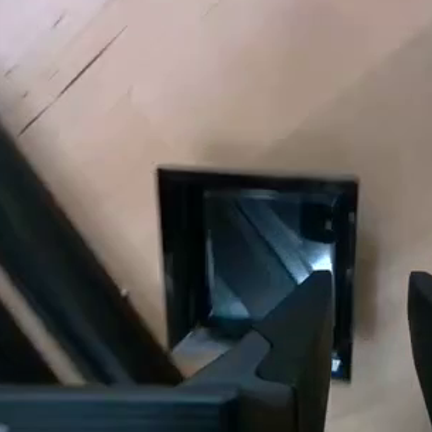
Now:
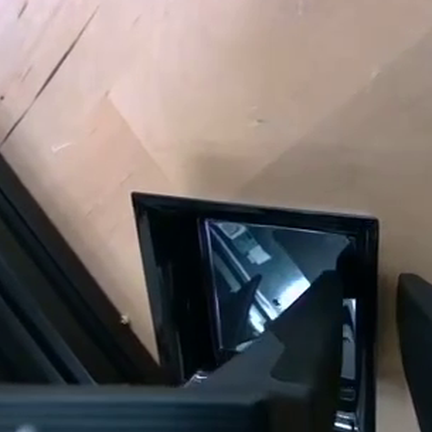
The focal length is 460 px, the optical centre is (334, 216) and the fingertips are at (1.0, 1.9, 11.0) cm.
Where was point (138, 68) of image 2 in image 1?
[161, 70]
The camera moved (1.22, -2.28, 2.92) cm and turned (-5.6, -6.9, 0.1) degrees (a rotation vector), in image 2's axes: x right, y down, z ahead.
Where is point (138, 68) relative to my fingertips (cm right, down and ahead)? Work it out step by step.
Same point in image 1: (161, 70)
Lens distortion: small
Corrected for the turn = (161, 70) rotated by (5.6, 6.9, -0.1) degrees = (217, 26)
Disparity in x = 217 - 138 = 79 px
Pixels from centre = 217 - 334 = -117 px
Depth = (focal length · move right - pixels from centre · move ahead) / disparity = (460 · 1.22 - (-117) · 2.92) / 79 = (561.2 - (-341.64)) / 79 = 902.84 / 79 = 11.4 cm
Right of the camera = (x - centre x) · depth / focal length = (138 - 334) · 11.4 / 460 = -4.9 cm
Down from the camera = (y - centre y) · depth / focal length = (68 - 216) · 11.4 / 460 = -3.7 cm
Offset = (right, down, depth) - fingertips = (-4.9, -3.7, 11.4) - (1.0, 1.9, 11.0) = (-5.9, -5.6, 0.4) cm
Between the fingers? no
